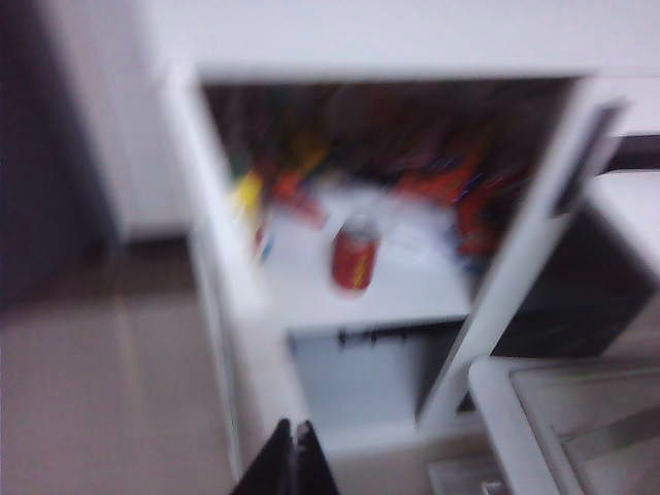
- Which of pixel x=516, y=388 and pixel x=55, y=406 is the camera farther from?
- Pixel x=55, y=406.
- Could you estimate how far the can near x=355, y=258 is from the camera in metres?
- 0.687 m.
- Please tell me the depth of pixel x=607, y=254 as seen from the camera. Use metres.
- 0.653 m.
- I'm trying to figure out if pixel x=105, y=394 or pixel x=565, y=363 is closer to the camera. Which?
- Pixel x=565, y=363.
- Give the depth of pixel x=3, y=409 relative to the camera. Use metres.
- 1.034 m.
